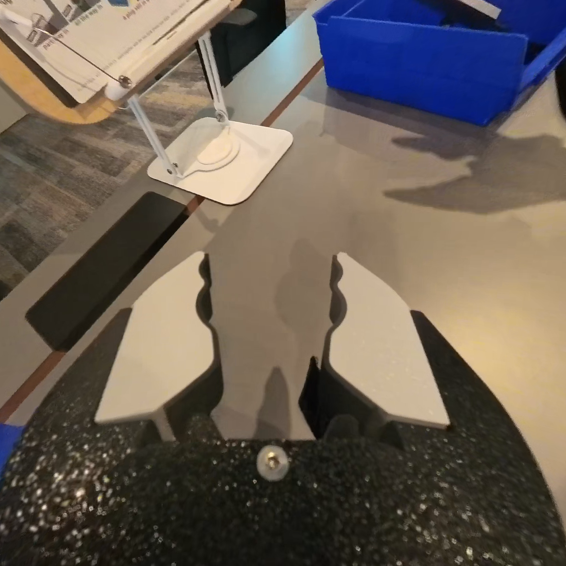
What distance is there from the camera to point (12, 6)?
0.204 meters

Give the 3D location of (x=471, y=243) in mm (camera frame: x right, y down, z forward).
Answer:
(192, -42, 290)

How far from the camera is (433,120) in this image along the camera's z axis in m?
0.385

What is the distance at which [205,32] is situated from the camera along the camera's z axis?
0.329m

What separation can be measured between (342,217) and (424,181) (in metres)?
0.108

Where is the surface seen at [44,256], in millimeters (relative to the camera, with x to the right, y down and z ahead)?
(-1373, -156, 1494)

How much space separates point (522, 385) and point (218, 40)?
3.546 feet

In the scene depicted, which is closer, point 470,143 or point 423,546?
point 423,546

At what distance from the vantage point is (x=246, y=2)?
0.962 metres

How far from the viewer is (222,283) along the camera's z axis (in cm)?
32.6

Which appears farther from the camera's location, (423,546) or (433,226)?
(433,226)

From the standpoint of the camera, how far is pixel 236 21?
27.51 inches

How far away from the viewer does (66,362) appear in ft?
1.035

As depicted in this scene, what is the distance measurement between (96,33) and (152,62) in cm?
5.1

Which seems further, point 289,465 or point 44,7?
point 44,7

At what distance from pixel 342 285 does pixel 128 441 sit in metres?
0.078

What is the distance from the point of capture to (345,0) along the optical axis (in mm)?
412
